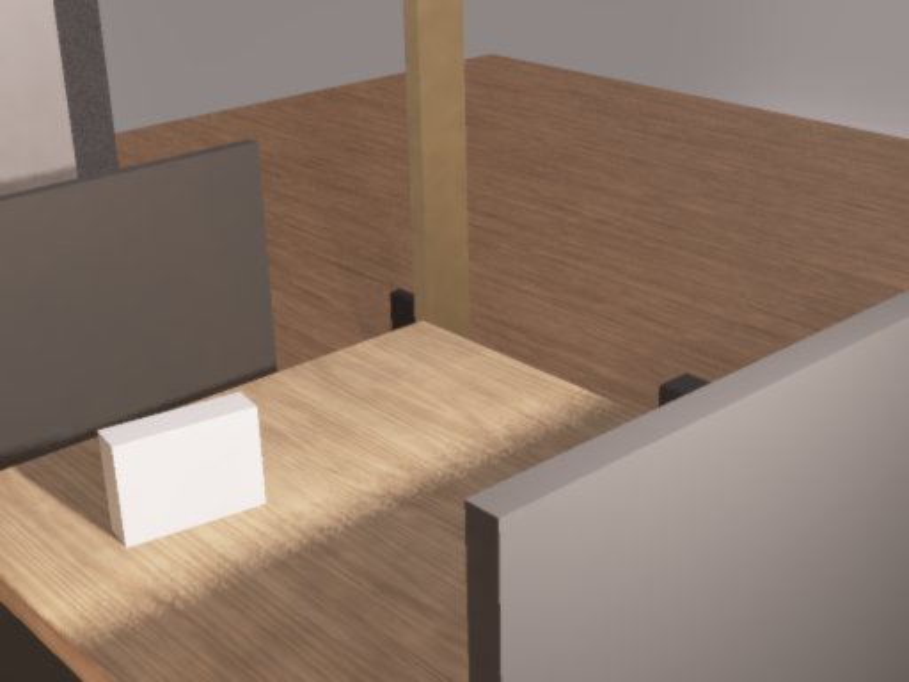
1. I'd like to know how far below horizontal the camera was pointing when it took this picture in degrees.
roughly 24 deg
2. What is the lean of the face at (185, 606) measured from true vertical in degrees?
roughly 90 deg
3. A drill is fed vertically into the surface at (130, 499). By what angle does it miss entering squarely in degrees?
roughly 89 deg
